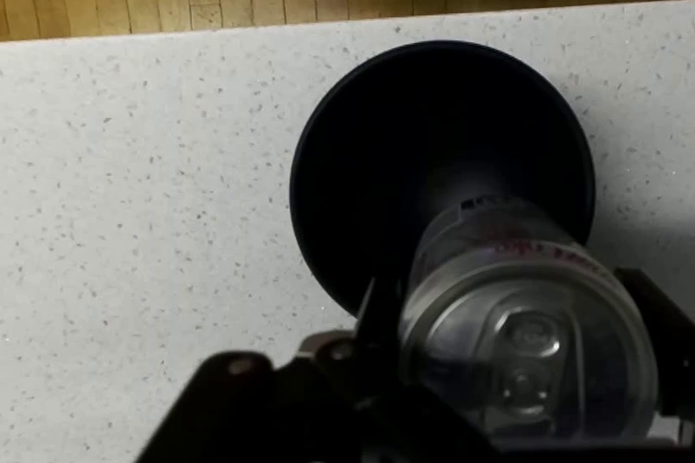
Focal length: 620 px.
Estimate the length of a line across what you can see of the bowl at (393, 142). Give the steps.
Actual size ≈ 12.0 cm
Edges: (289, 206), (576, 119)
Size in pixels = √((576 - 289)² + (206 - 119)²) = 300 px
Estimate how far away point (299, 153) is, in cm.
25.3
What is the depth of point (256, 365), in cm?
11.5
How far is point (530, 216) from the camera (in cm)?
17.3
